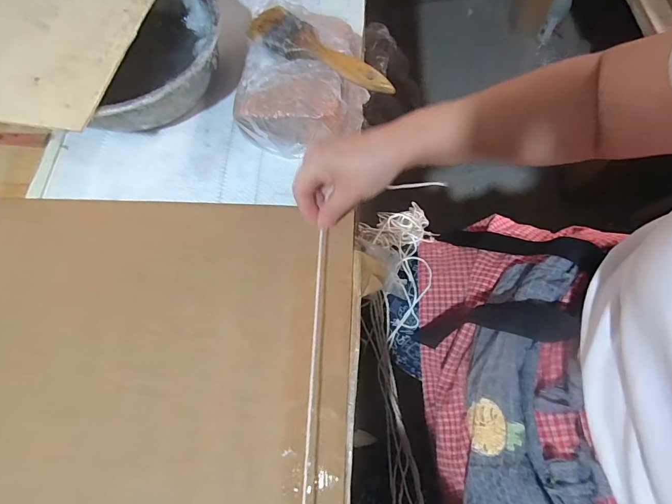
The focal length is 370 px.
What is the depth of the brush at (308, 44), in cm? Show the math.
Edges: (255, 17), (394, 94)
Real size parallel to the image plane ≈ 16.9 cm
Size in the image = √((394 - 255)² + (94 - 17)²) = 159 px
Depth = focal length · real size / size in the image = 370 · 16.9 / 159 = 39.3 cm
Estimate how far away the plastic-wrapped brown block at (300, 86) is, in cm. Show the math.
Edges: (297, 6), (297, 158)
Real size parallel to the image plane ≈ 17.5 cm
Size in the image = 158 - 6 = 152 px
Depth = focal length · real size / size in the image = 370 · 17.5 / 152 = 42.6 cm
